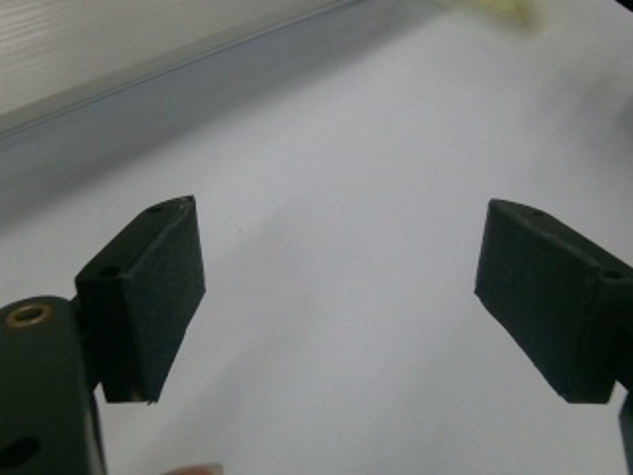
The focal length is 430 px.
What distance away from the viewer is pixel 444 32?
326 mm

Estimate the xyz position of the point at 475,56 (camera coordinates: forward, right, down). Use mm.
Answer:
(321, 119, -136)

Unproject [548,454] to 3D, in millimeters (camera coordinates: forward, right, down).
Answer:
(183, 99, 93)

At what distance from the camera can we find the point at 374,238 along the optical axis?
0.707 ft

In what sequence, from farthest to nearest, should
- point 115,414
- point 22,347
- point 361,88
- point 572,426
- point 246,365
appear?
point 361,88 > point 572,426 > point 246,365 > point 115,414 > point 22,347

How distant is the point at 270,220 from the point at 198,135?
6.0cm

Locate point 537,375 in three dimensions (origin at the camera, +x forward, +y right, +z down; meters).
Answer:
(0.200, 0.103, 0.064)

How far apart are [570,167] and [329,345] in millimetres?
216

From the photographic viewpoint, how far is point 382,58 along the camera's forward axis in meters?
0.290

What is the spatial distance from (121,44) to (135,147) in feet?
0.194

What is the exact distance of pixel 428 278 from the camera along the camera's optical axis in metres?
0.212

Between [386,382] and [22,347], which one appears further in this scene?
[386,382]

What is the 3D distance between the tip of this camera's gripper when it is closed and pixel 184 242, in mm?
43

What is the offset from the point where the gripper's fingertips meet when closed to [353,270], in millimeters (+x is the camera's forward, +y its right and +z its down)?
(90, 8, 9)

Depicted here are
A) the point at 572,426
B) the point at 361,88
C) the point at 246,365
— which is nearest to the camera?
the point at 246,365

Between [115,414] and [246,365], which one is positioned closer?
[115,414]

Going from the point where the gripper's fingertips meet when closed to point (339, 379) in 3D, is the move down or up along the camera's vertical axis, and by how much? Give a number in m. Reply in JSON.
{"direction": "down", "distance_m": 0.051}

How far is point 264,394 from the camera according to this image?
16.4 centimetres

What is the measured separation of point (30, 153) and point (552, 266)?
20.8cm

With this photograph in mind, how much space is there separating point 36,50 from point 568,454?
0.305 m

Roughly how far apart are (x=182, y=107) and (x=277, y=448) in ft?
0.561

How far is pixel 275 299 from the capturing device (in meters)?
0.185

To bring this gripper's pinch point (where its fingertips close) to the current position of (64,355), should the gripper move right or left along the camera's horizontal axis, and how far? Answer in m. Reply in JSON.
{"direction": "left", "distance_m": 0.046}

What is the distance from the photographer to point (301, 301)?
0.188 meters

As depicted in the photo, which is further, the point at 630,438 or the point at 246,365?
the point at 246,365

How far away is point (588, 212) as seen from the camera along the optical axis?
26.8cm

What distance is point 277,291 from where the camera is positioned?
18.7cm
